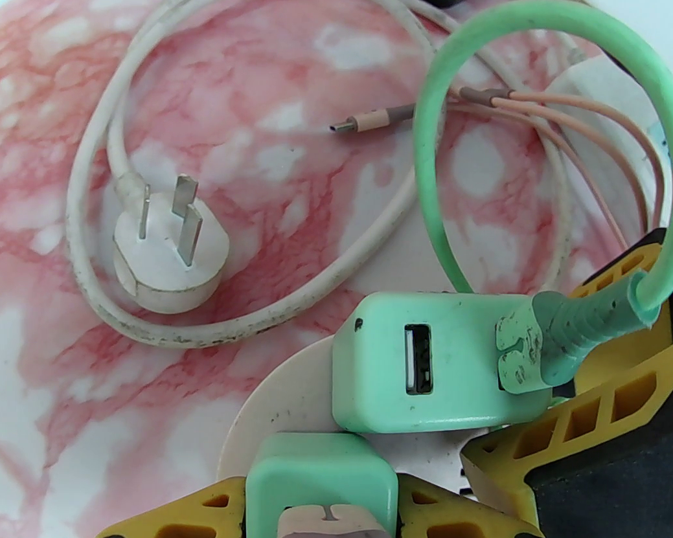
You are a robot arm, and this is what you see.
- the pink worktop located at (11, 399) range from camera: 120 mm
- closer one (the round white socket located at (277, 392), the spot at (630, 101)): the round white socket located at (277, 392)
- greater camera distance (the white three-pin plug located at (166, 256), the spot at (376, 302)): the white three-pin plug located at (166, 256)
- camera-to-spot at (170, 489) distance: 126 mm
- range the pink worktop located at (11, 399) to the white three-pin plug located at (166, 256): 87 mm
